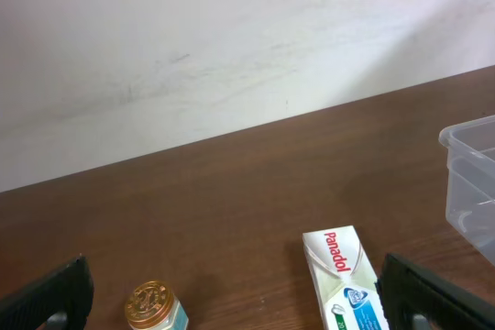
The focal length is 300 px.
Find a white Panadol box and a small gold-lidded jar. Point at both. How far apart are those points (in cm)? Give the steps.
White Panadol box: at (342, 271), depth ≈ 25.0 cm
Small gold-lidded jar: at (155, 312), depth ≈ 23.0 cm
Gap across the image ≈ 15.4 cm
Depth gap = 25.0 − 23.0 = 2.0 cm
Total distance = √(gap across the image² + depth gap²) = √(15.4² + 2.0²) = 15.5 cm
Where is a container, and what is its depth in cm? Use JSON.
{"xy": [487, 142], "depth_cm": 27.6}
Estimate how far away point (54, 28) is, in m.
0.52
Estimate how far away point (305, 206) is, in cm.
37.7
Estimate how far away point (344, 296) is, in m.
0.23
